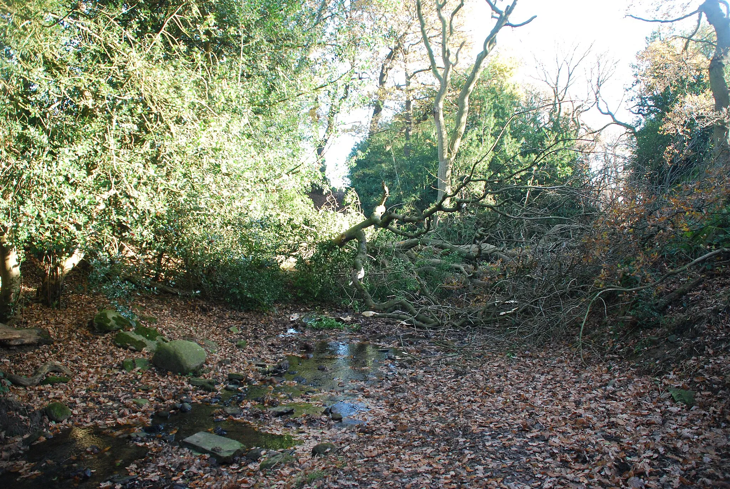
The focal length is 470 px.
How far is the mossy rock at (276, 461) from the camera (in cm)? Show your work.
Edge pixels: (259, 467), (291, 455)
Physical size ≈ 37.3 cm
Size in pixels = √((291 - 259)² + (467 - 455)²) = 34 px
Depth = focal length · physical size / size in pixels = 470 · 37.3 / 34 = 515.6 cm
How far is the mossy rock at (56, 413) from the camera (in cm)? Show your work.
Edge pixels: (44, 411), (71, 411)
Physical size ≈ 34.2 cm
Size in pixels = 71 - 44 = 27 px
Depth = focal length · physical size / size in pixels = 470 · 34.2 / 27 = 595.3 cm
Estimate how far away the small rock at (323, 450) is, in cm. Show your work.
Edge pixels: (311, 450), (335, 447)
Physical size ≈ 27.7 cm
Size in pixels = √((335 - 311)² + (450 - 447)²) = 24 px
Depth = focal length · physical size / size in pixels = 470 · 27.7 / 24 = 542.5 cm
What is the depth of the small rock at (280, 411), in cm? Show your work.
Edge pixels: (269, 413), (294, 408)
Physical size ≈ 35.5 cm
Size in pixels = √((294 - 269)² + (413 - 408)²) = 25 px
Depth = focal length · physical size / size in pixels = 470 · 35.5 / 25 = 667.4 cm
